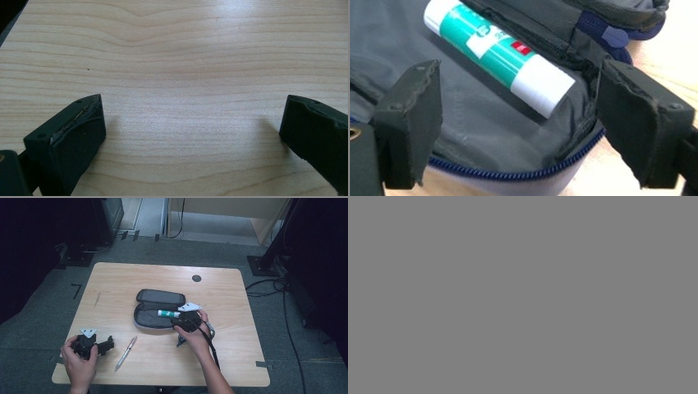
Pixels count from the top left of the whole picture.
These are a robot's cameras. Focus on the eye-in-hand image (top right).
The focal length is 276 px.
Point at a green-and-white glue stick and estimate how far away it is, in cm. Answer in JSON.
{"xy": [498, 53], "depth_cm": 14.7}
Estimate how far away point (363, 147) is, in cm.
6.2
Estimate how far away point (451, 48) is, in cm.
17.4
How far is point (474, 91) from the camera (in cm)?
16.0
